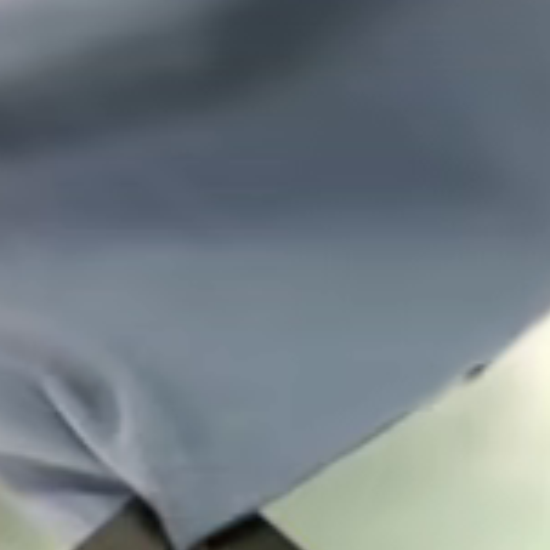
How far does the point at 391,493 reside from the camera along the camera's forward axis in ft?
1.271

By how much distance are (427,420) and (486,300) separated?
6.1cm

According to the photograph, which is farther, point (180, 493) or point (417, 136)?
point (417, 136)

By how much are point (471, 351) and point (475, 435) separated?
0.037 m

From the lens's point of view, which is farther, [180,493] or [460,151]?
[460,151]

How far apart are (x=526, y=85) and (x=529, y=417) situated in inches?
5.25

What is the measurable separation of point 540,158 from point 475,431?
0.116 m

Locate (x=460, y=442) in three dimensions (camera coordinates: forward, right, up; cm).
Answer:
(37.1, 8.0, -7.3)

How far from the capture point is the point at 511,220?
0.351m

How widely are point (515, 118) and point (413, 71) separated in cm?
4.5

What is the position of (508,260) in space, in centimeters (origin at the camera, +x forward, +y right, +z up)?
(35.3, 9.3, 0.5)

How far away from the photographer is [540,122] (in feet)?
1.142

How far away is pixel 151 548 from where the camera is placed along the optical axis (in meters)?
0.144

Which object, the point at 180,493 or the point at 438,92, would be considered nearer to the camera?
the point at 180,493

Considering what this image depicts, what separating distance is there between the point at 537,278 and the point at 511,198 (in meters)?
0.034

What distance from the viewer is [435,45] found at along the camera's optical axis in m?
0.359

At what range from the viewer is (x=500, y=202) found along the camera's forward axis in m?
0.352

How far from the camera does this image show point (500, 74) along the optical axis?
35.2 centimetres

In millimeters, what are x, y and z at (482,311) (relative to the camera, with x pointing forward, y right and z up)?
(358, 85, -15)

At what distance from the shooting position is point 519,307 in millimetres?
355

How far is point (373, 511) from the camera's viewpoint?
0.392 metres
